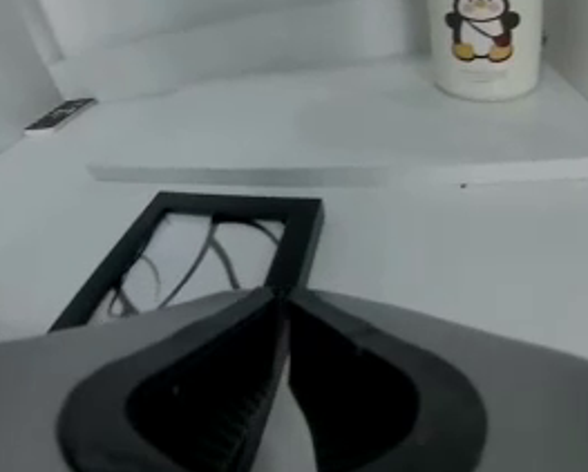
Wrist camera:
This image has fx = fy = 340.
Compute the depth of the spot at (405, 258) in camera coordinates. 16.7 cm
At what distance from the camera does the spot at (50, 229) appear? 24.3 cm
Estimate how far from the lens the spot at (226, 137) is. 26.3 cm
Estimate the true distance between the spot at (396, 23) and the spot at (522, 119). 17.9 cm
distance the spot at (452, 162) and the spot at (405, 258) 6.7 cm
